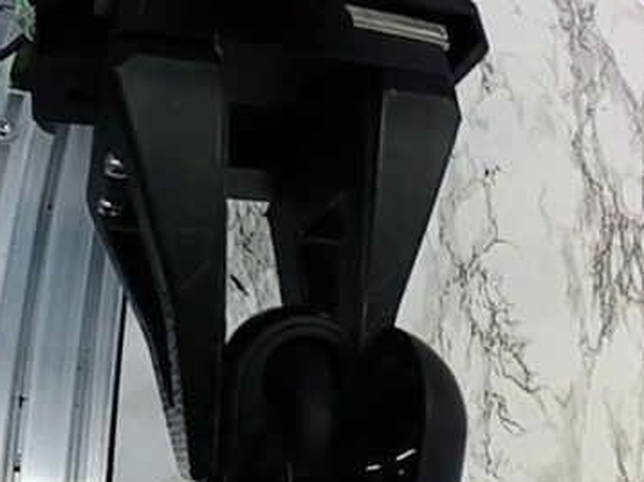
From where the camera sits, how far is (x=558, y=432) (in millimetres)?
345

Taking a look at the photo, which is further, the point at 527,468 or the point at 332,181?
the point at 527,468

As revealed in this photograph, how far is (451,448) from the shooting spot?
9.5 cm

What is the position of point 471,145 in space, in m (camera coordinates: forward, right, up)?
(0.401, 0.100, 0.062)

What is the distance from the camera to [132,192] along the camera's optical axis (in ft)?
0.341

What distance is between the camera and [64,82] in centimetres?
12.5

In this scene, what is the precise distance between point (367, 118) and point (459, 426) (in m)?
0.059

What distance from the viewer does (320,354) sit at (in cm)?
10.5

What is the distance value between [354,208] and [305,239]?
0.027 meters

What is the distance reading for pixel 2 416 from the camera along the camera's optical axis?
0.251 m

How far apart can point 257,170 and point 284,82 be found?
0.031m

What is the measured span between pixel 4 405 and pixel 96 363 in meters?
0.048

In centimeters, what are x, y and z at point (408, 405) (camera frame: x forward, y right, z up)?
(9.7, 1.4, -2.6)

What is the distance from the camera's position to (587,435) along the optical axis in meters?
0.351

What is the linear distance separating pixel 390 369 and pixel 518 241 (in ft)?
1.000

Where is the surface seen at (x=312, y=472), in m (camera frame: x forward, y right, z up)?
(0.093, -0.001, -0.036)

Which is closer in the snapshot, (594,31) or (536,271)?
(536,271)

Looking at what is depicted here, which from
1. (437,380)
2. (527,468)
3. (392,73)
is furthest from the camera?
(527,468)

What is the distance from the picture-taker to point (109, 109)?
0.105 metres

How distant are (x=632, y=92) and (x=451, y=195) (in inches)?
9.72

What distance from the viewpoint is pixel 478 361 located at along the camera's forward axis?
34.4 centimetres

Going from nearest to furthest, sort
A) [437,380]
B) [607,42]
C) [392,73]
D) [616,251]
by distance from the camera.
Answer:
[437,380] < [392,73] < [616,251] < [607,42]

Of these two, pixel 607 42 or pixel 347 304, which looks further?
pixel 607 42
